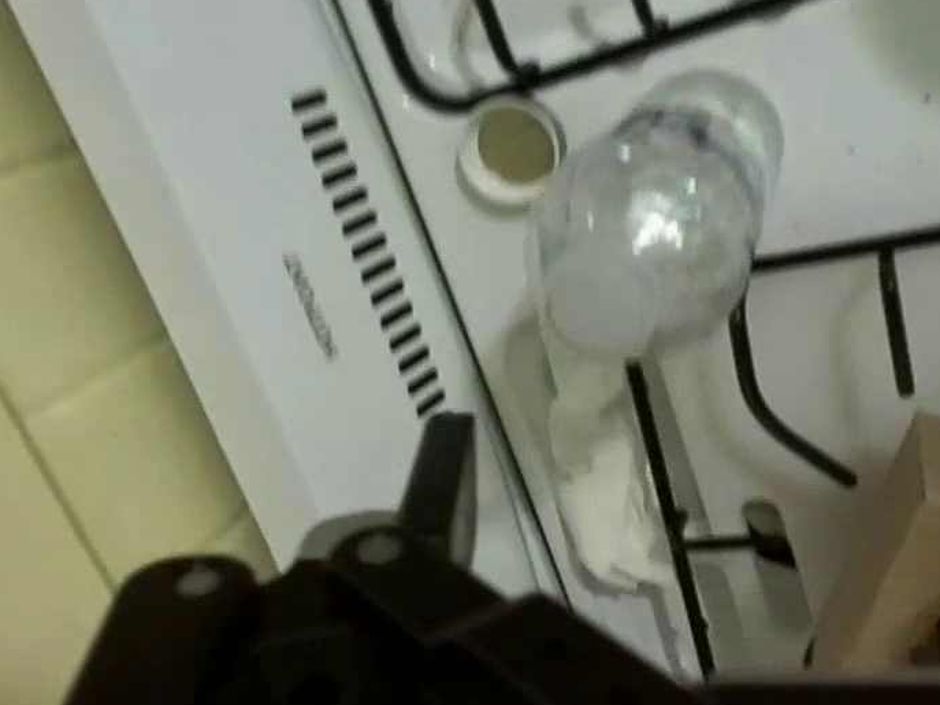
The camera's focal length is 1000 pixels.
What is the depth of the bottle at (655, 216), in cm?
27.8
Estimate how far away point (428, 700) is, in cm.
9.9
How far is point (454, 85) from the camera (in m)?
0.435
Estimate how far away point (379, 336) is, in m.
0.429
